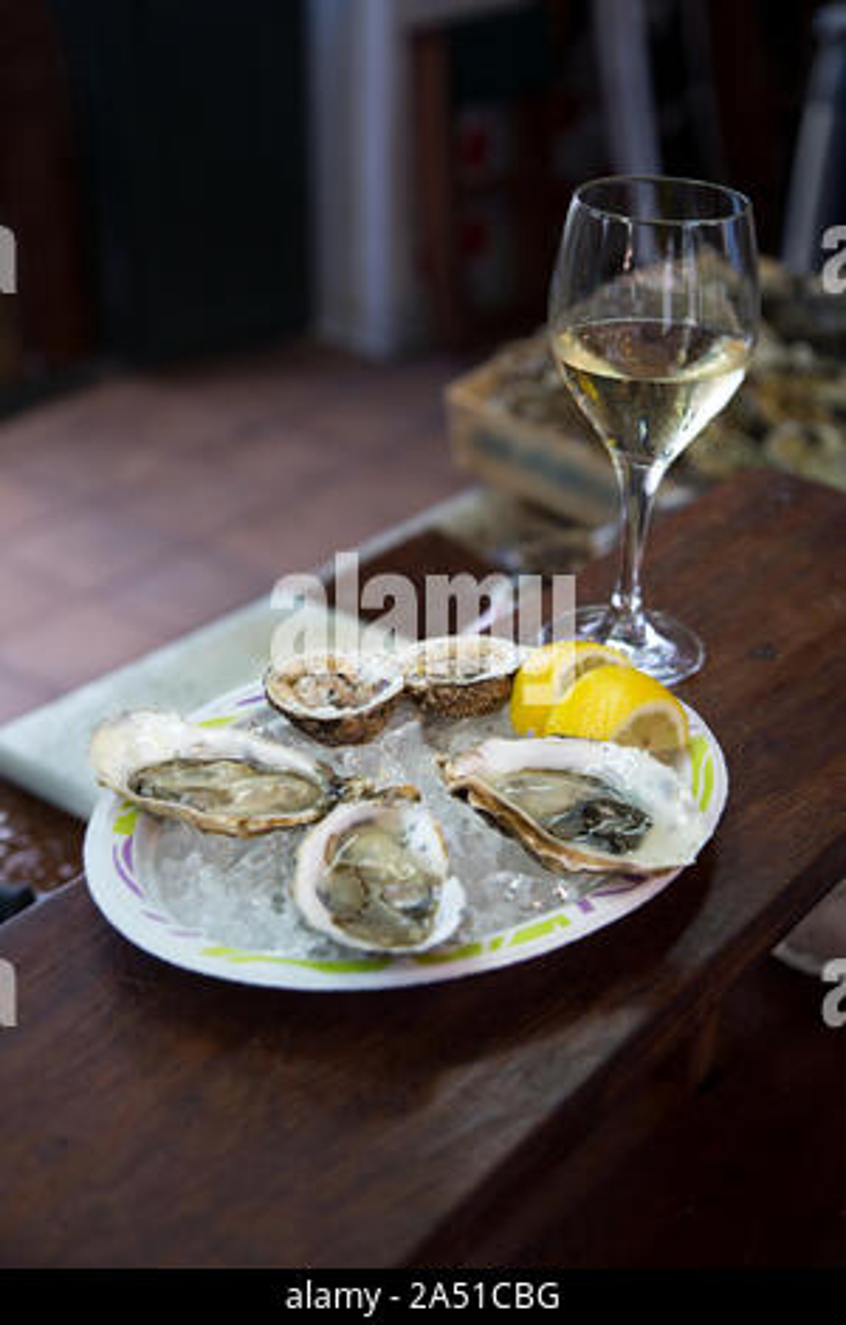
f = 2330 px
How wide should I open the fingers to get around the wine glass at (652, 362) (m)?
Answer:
0.079 m.
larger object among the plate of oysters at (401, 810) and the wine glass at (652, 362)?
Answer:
The plate of oysters.
